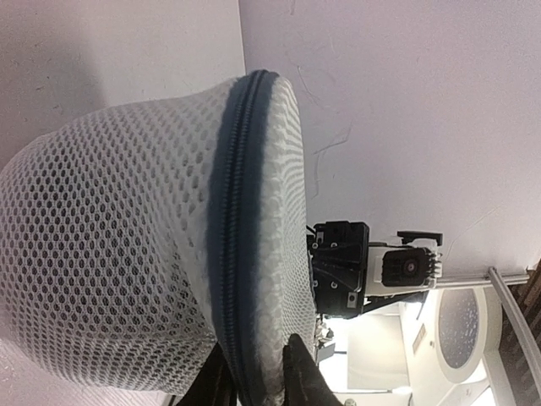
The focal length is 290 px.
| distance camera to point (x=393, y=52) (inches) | 20.9 |
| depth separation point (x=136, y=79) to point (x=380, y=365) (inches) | 154.1 |
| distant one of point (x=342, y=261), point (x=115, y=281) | point (x=342, y=261) |
